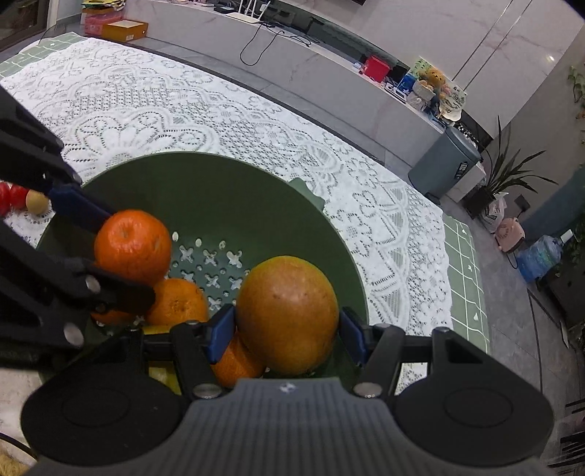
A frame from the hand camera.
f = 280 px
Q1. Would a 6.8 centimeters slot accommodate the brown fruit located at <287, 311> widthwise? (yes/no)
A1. yes

